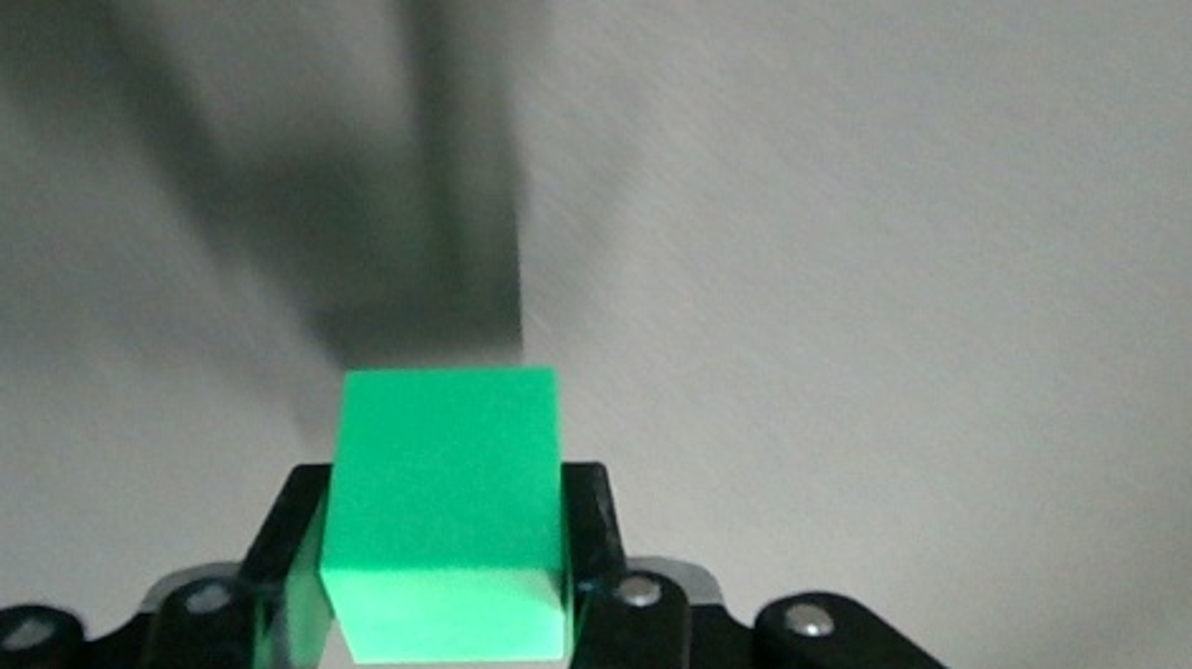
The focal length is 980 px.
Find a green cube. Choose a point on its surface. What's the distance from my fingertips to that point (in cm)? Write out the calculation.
Where the fingertips would meet: pixel (451, 562), depth ≈ 16.4 cm
Green cube: pixel (445, 511), depth ≈ 13.8 cm
Ahead = object depth − fingertip depth = 13.8 − 16.4 = -2.6 cm
Right of the fingertips ≈ 0.1 cm
Down from the fingertips ≈ -1.7 cm
Distance = √(ahead² + right² + down²) = √((-2.6)² + 0.1² + (-1.7)²) = 3.1 cm
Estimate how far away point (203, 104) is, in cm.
13.8
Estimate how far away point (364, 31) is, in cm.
13.2
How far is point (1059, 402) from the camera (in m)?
0.223
